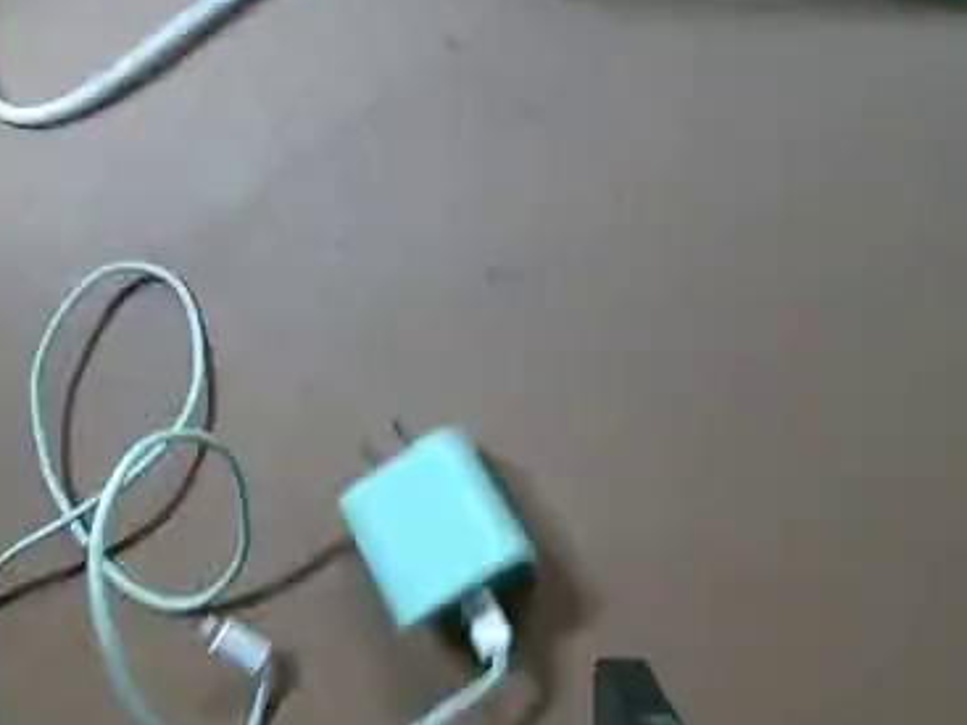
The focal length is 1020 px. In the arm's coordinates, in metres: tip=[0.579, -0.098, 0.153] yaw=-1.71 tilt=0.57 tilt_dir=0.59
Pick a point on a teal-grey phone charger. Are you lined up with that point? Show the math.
Teal-grey phone charger: at (436, 525)
Going straight down, the gripper lands at: (543, 647)
Error right in the picture: about -0.022 m
Error up in the picture: about 0.033 m
Picture right, in the arm's axes = (cos(yaw), sin(yaw)) = (cos(-1.71), sin(-1.71)) = (-0.139, -0.990)
Picture up, in the arm's axes = (-sin(yaw), cos(yaw)) = (0.990, -0.139)
Move = error right * picture right + error up * picture up = -0.022 * (-0.139, -0.990) + 0.033 * (0.990, -0.139) = (0.036, 0.017) m
Target = tip + move = (0.579, -0.098) + (0.036, 0.017) = (0.615, -0.081) m
Distance to move = sqrt(0.036^2 + 0.017^2) = 0.040 m
Lined up (within 0.02 m)? 0.040 >= 0.02, so no
